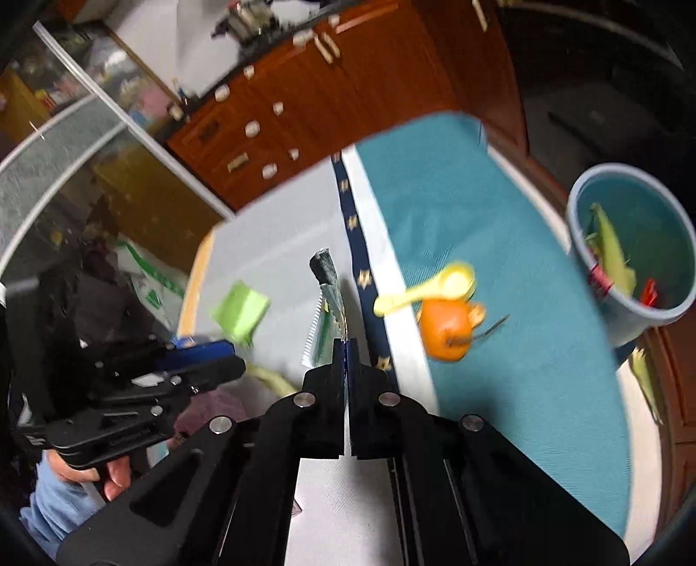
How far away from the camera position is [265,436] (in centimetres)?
6.3

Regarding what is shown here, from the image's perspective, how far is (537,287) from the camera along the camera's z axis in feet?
0.583

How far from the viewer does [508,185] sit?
0.775ft

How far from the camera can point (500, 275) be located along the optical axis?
201 mm

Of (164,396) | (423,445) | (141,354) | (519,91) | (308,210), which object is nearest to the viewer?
(423,445)

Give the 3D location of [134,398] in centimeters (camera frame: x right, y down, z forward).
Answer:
(-11.3, 6.3, 10.1)

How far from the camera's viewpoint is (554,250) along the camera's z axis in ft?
0.596

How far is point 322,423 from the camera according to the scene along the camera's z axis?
0.243 ft

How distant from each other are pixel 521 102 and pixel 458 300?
750 mm

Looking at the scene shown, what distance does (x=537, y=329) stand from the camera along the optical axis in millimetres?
164

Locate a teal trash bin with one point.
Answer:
(631, 248)

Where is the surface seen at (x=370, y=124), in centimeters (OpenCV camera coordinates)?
(11.8, -70.2, 105.4)

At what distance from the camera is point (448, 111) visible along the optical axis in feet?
3.304

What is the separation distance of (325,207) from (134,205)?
4.423ft

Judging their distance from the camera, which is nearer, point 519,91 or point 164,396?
point 164,396

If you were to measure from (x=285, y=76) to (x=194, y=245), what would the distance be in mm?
1053

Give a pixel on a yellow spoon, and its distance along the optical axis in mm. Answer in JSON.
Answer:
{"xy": [426, 290], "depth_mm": 222}

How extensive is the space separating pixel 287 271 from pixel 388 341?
174mm

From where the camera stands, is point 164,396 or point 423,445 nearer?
point 423,445
